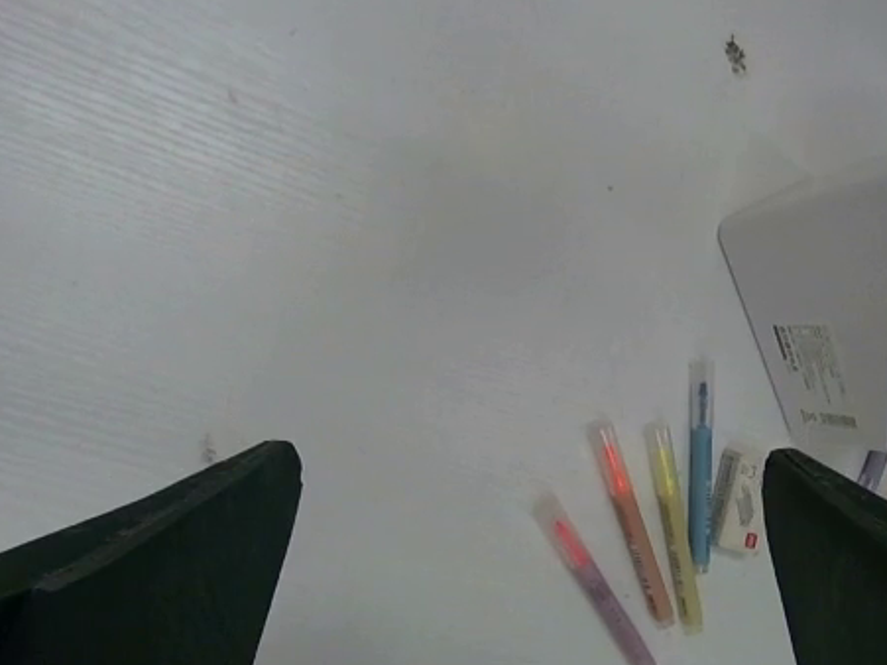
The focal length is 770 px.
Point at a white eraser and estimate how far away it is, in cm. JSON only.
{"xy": [732, 500], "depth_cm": 42.5}
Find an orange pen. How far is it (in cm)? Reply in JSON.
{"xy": [634, 524], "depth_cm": 40.6}
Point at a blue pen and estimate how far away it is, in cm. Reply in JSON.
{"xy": [703, 463], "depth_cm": 42.4}
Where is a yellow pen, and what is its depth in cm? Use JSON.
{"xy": [673, 526], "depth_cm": 41.7}
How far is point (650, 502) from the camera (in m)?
0.418
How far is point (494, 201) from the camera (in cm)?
37.8
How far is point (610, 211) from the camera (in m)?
0.408
